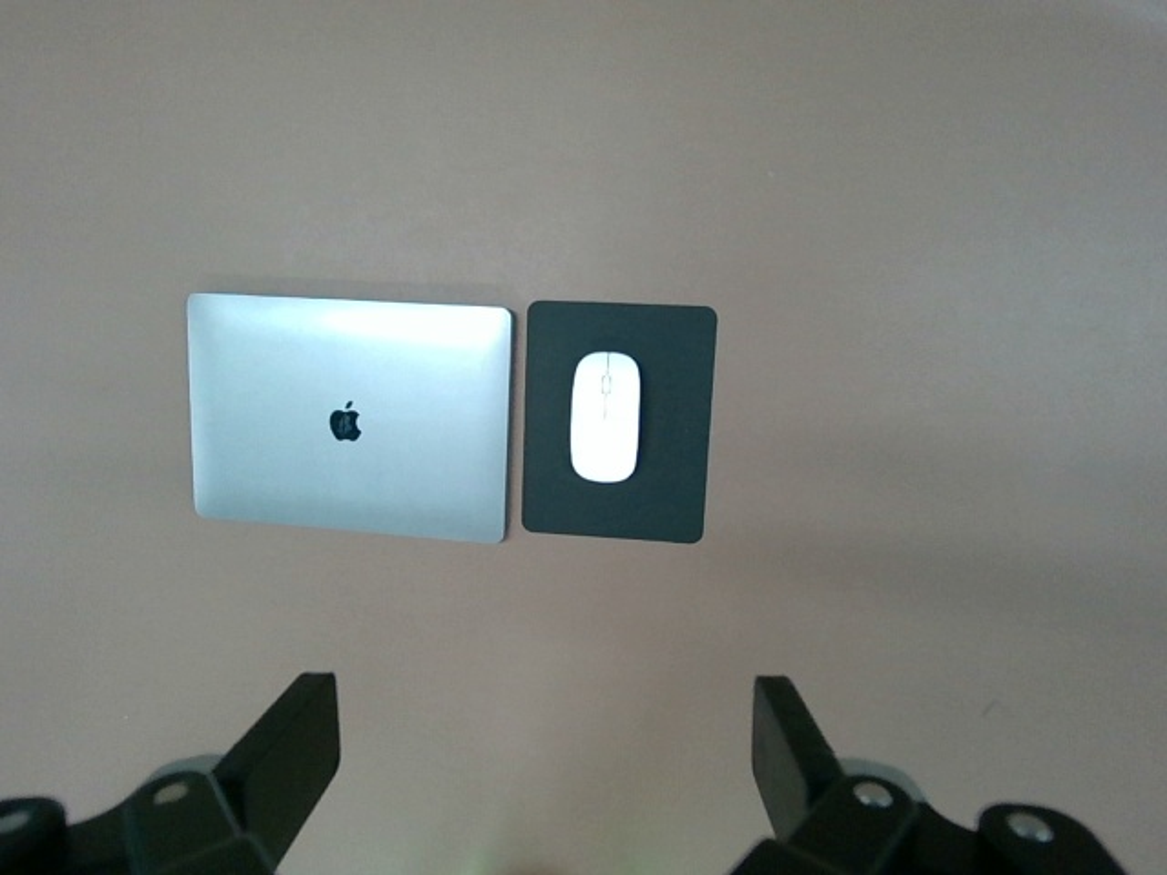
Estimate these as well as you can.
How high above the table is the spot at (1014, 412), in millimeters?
0 millimeters
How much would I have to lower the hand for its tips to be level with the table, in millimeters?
468 millimeters
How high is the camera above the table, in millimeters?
619 millimeters
